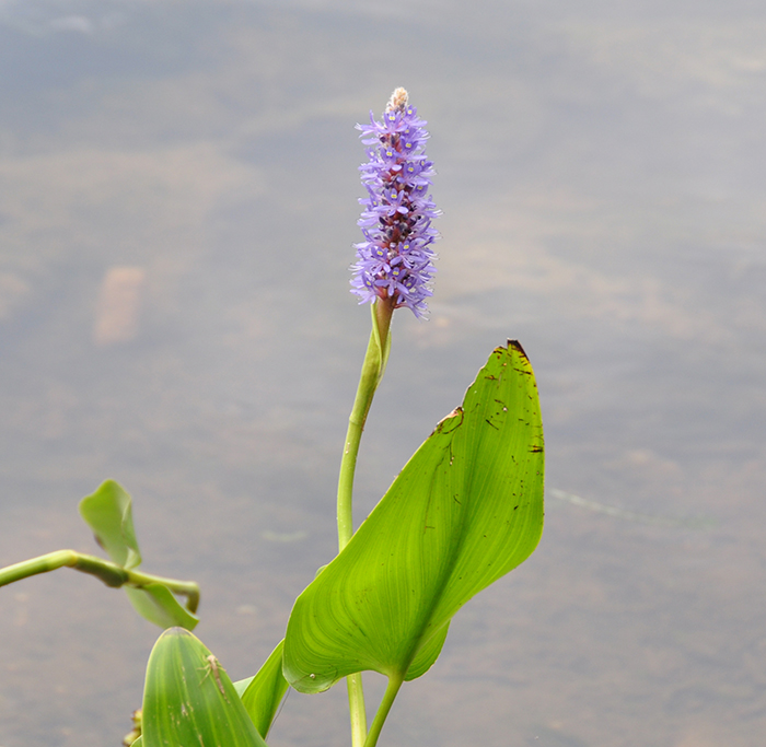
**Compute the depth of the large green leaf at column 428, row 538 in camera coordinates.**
19.1 inches

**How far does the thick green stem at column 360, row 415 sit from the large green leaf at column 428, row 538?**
2.6 inches

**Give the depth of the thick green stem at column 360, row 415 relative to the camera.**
20.5 inches

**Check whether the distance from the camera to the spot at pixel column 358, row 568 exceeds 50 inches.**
no

